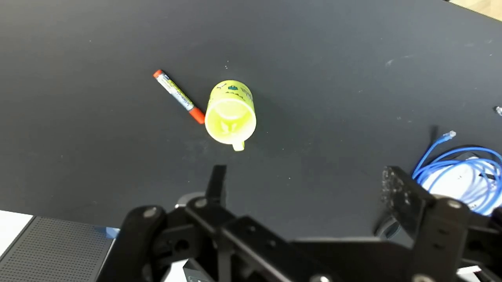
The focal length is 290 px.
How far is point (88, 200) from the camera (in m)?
0.69
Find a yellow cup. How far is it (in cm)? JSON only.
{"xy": [230, 116], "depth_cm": 56.2}
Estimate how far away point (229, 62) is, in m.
0.53
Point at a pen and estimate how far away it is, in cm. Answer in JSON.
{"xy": [161, 76], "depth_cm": 52.3}
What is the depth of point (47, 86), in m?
0.54
